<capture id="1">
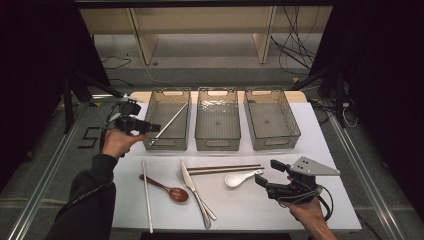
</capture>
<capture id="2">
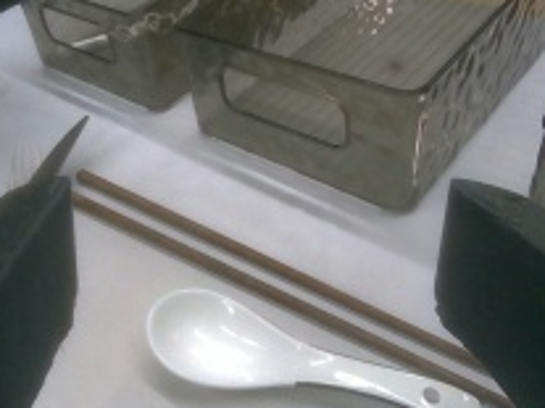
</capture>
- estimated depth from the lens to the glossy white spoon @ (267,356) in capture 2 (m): 0.24
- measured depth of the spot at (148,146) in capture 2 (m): 0.37
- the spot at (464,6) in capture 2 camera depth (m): 0.46
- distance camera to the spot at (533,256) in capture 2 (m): 0.08
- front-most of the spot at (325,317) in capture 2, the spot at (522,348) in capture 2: spot at (522,348) in capture 2
